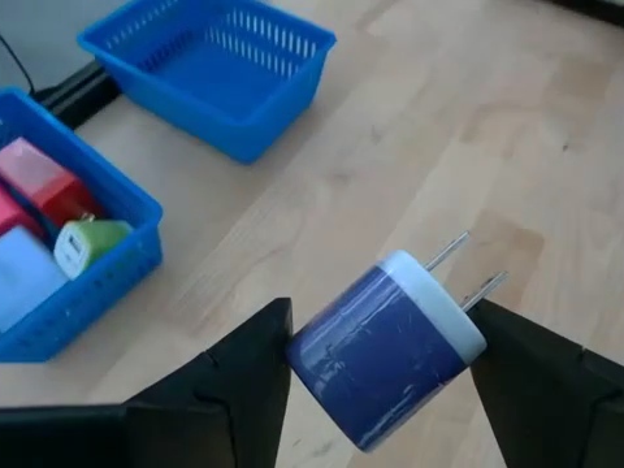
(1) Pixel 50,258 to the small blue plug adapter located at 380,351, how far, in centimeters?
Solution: Roughly 23.0 cm in a straight line.
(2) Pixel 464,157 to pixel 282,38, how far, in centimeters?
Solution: Roughly 17.0 cm in a straight line.
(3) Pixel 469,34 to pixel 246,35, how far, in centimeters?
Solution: Roughly 21.4 cm in a straight line.
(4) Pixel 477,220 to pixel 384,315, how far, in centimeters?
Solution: Roughly 23.5 cm in a straight line.
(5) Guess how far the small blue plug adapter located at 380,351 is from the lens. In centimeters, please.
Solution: It's about 8.1 cm away.
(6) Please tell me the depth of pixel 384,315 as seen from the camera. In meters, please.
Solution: Approximately 0.081 m.
